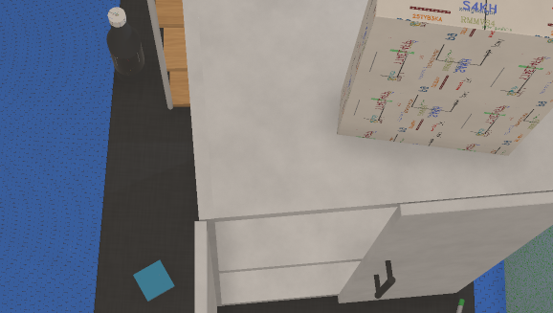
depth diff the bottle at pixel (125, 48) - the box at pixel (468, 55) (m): 0.79
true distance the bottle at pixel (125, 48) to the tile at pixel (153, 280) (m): 0.42
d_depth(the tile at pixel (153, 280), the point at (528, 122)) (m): 0.68
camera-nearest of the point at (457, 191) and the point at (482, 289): point at (457, 191)
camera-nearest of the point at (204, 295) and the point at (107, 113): point at (204, 295)
